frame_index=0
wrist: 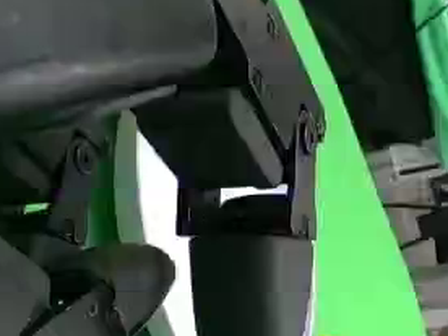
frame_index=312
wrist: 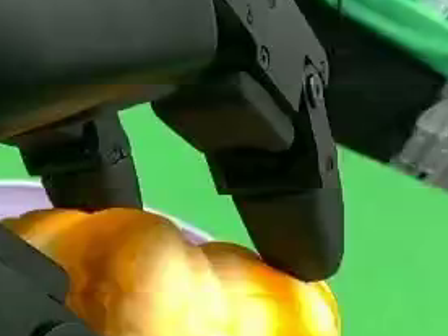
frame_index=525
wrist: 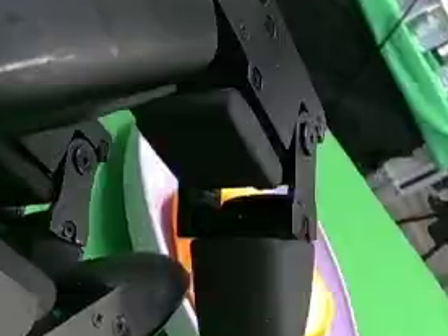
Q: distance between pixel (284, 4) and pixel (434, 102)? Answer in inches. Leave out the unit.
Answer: 11.0
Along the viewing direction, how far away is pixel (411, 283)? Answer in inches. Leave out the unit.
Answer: 25.7
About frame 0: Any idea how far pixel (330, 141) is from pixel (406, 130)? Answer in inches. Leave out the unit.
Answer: 20.4
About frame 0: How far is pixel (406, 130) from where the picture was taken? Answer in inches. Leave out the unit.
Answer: 41.8
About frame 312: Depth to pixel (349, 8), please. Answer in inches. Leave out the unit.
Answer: 33.1
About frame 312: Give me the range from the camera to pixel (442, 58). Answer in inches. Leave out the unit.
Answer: 34.2
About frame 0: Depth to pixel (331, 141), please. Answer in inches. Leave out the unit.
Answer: 23.2
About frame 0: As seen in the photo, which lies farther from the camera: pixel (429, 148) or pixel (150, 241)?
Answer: pixel (429, 148)
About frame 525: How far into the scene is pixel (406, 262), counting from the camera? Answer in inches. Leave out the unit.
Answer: 26.6
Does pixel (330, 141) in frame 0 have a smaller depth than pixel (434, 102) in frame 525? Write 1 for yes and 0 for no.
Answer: 1
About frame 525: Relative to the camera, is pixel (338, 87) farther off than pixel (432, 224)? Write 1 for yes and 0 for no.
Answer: 0
